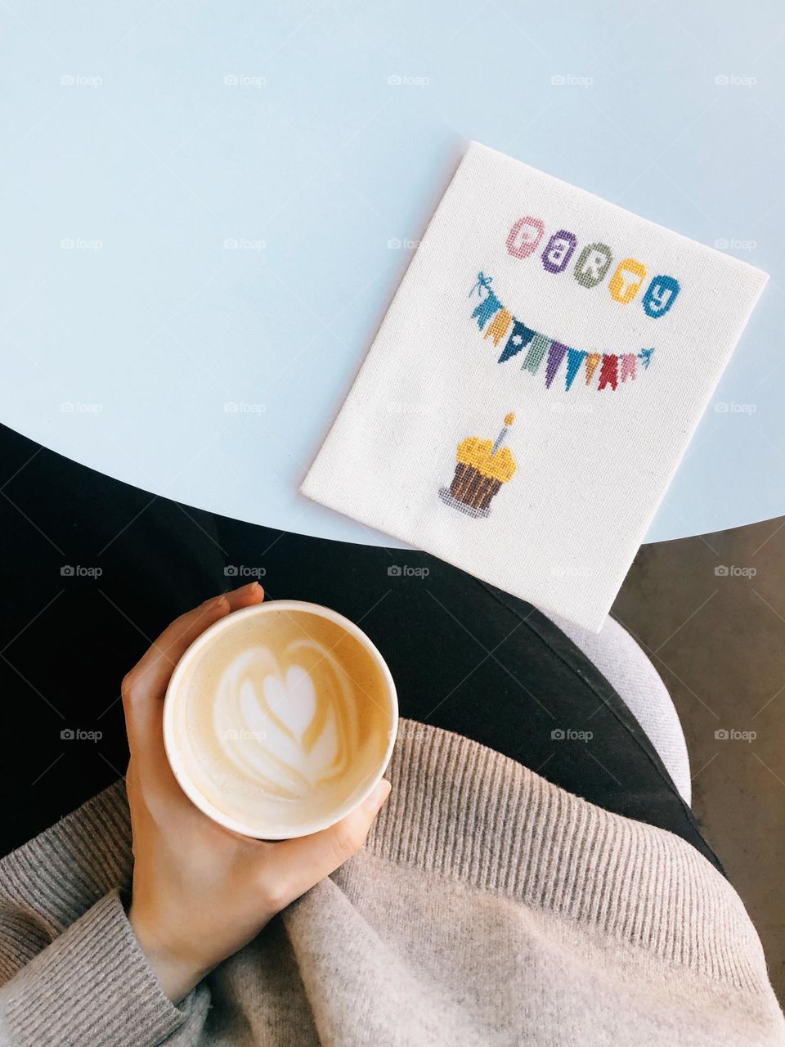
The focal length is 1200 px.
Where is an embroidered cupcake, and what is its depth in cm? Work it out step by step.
Position in the image: (479, 474)
Edges: (459, 509), (513, 415)
Apparent span = sqrt((513 - 459)**2 + (509 - 415)**2) = 108 px
Physical span ~ 4.4 cm
Depth = focal length * physical span / apparent span = 1200 * 4.4 / 108 = 48.9 cm
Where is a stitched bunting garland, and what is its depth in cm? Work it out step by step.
Position in the image: (549, 346)
Edges: (473, 312), (634, 379)
Apparent span = sqrt((634 - 473)**2 + (379 - 312)**2) = 174 px
Physical span ~ 7.1 cm
Depth = focal length * physical span / apparent span = 1200 * 7.1 / 174 = 49.0 cm
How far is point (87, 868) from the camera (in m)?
0.561
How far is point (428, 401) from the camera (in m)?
0.494
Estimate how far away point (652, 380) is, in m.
0.490
